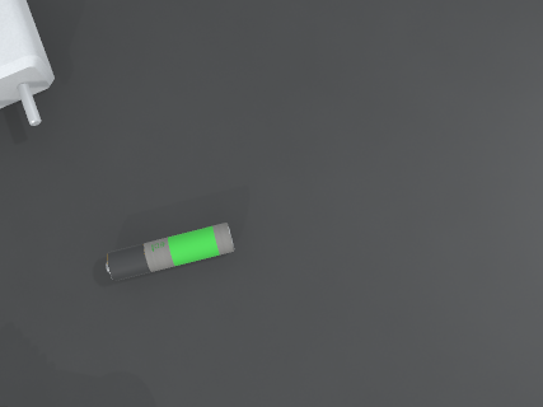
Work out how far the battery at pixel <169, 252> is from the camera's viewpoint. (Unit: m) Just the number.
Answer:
0.230
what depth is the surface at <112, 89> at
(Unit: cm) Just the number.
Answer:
25.4
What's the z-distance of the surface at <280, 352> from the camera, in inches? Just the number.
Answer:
9.2
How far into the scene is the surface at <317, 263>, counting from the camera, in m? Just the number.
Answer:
0.240
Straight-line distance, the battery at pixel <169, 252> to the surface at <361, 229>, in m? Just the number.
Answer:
0.068
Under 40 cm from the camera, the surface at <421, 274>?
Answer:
Yep.
